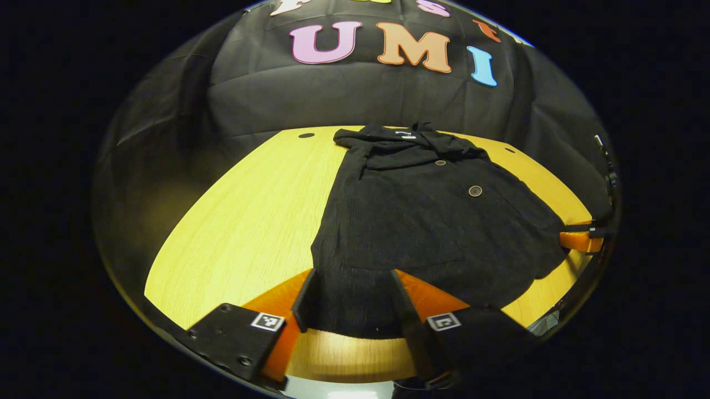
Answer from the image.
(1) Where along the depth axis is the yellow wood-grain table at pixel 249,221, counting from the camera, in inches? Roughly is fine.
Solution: 7in
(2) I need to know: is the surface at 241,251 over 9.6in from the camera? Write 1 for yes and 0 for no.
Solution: 0
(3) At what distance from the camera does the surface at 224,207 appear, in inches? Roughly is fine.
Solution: 8in
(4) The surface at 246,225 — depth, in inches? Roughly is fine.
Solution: 7in
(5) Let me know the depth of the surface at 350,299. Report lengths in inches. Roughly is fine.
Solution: 4in
